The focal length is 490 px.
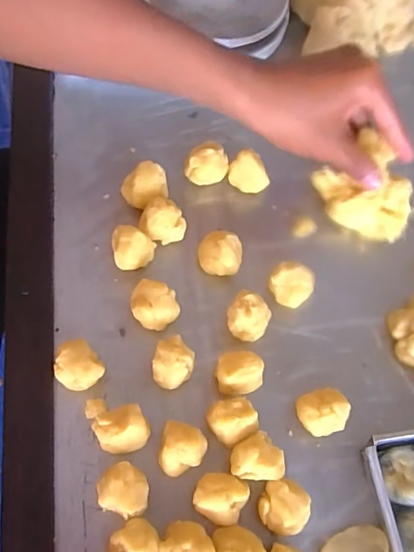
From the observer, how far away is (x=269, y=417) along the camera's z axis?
0.357 meters

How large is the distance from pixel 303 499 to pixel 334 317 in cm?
15.0

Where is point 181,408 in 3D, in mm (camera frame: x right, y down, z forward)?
(-20, 104, 361)

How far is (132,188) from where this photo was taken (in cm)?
41.8

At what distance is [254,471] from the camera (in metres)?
0.310

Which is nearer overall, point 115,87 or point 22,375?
point 22,375

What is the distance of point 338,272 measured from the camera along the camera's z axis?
42.5cm

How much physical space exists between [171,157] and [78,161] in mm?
83

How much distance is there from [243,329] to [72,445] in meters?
0.152

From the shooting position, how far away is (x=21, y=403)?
0.348 metres

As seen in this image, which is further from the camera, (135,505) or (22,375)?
(22,375)

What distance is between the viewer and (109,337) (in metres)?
0.374

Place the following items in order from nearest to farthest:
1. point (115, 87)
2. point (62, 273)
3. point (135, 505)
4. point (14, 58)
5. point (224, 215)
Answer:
1. point (135, 505)
2. point (14, 58)
3. point (62, 273)
4. point (224, 215)
5. point (115, 87)

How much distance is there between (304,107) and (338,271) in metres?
0.131

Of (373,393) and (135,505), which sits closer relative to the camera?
(135,505)

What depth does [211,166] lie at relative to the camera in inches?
17.12

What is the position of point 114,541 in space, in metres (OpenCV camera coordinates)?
(-0.060, 0.173, 0.287)

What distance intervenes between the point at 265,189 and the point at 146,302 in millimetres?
161

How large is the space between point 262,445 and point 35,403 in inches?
6.76

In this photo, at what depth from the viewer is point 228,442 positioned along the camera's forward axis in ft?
1.074

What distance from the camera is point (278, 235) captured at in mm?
442

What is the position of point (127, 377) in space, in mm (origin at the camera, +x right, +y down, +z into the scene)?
(-61, 80, 361)

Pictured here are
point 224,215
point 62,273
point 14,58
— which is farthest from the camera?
point 224,215
